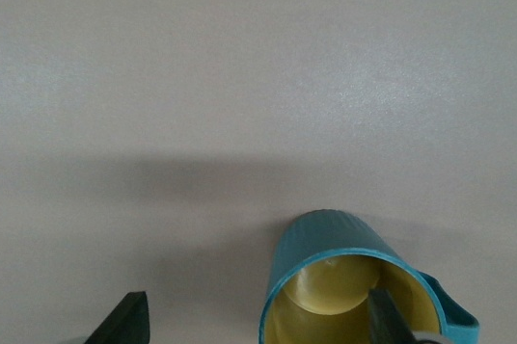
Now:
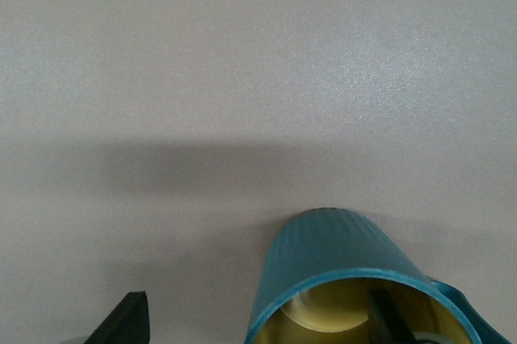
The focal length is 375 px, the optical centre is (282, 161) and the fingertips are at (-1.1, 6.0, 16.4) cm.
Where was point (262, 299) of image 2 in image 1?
[272, 288]
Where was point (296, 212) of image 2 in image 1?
[300, 213]
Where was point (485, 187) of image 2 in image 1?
[457, 194]
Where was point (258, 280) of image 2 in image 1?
[266, 271]
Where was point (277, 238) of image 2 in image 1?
[285, 234]
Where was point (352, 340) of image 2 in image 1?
[349, 322]
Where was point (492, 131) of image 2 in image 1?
[462, 147]
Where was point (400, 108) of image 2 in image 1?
[387, 128]
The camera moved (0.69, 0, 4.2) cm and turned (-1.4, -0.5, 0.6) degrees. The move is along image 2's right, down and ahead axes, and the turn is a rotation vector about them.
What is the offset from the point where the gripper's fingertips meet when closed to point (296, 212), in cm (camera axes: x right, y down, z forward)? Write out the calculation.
Same point in image 1: (300, 213)
Lens distortion: small
With the camera's turn undone = (300, 213) rotated by (1.4, 0.5, -0.6) degrees = (304, 204)
Disparity in x = 304 - 296 = 8 px, too small to triangulate
Depth ≈ 20.8 cm
Right of the camera = (x - centre x) × depth / focal length = (296 - 282) × 20.8 / 375 = 0.8 cm
Down from the camera = (y - centre y) × depth / focal length = (212 - 161) × 20.8 / 375 = 2.8 cm
From the fingertips = (right, down, depth) - fingertips = (0.8, 2.8, 20.8) - (-1.1, 6.0, 16.4) = (1.9, -3.2, 4.4) cm
Is that point where the fingertips would close? no
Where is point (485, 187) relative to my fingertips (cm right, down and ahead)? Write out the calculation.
Same point in image 1: (457, 194)
Lens distortion: small
With the camera's turn undone = (457, 194) rotated by (1.4, 0.5, -0.6) degrees = (461, 183)
Disparity in x = 461 - 485 = -24 px
Pixels from centre = 461 - 282 = 179 px
Depth = (focal length × move right - pixels from centre × move ahead) / disparity = (375 × 0.69 - 179 × 4.2) / (-24) = (258.75 - 751.8) / (-24) = -493.05 / (-24) = 20.5 cm
Right of the camera = (x - centre x) × depth / focal length = (485 - 282) × 20.5 / 375 = 11.1 cm
Down from the camera = (y - centre y) × depth / focal length = (187 - 161) × 20.5 / 375 = 1.4 cm
From the fingertips = (right, down, depth) - fingertips = (11.1, 1.4, 20.5) - (-1.1, 6.0, 16.4) = (12.2, -4.6, 4.1) cm
Is that point where the fingertips would close? no
